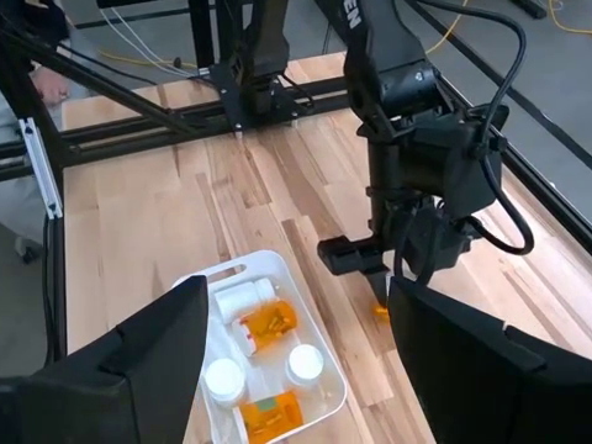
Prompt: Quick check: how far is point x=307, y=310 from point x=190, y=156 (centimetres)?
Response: 35.1 cm

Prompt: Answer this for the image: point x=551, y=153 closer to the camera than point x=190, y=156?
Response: no

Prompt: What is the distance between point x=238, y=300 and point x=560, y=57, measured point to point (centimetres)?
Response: 298.9 cm

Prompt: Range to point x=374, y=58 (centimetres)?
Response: 36.7 cm

